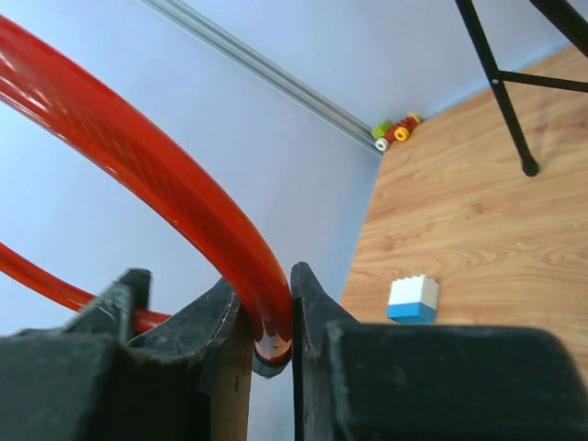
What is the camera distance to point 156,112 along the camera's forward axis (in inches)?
28.90

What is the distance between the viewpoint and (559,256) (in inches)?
16.82

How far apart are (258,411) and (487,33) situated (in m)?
0.747

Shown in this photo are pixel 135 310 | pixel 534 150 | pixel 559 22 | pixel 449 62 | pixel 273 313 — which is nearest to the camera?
pixel 273 313

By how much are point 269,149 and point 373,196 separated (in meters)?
0.242

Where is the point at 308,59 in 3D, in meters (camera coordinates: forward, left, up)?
(0.791, -0.029, 0.325)

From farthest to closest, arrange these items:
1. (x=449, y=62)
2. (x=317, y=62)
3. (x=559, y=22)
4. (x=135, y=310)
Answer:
1. (x=317, y=62)
2. (x=449, y=62)
3. (x=559, y=22)
4. (x=135, y=310)

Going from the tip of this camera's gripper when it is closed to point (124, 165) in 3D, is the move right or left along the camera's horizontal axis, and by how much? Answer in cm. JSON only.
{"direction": "left", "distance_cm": 2.1}

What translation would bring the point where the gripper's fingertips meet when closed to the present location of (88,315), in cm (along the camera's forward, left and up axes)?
(7.5, 11.1, -3.8)

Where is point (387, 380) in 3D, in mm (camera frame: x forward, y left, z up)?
(32, -7, -13)

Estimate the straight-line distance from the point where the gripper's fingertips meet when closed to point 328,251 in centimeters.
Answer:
70.5

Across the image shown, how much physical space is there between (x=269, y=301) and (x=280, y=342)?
2.0 centimetres

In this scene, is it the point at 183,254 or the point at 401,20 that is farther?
the point at 183,254

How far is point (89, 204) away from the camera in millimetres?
658

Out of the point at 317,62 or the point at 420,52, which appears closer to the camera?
the point at 420,52

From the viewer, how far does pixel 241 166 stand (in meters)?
0.792

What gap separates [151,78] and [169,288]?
1.299 feet

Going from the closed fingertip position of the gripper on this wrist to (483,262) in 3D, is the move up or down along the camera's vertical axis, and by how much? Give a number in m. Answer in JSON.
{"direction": "down", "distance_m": 0.037}

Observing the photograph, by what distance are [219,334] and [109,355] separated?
4.4 centimetres

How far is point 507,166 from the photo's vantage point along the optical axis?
0.551m

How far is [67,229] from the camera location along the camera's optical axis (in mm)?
638

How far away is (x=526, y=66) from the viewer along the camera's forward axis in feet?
2.022

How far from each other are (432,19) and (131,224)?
0.600 m

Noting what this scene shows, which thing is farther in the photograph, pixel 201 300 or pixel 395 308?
pixel 395 308

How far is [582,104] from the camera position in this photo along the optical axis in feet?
1.603

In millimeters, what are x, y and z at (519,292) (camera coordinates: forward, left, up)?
(449, -257, -82)

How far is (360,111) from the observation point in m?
0.879
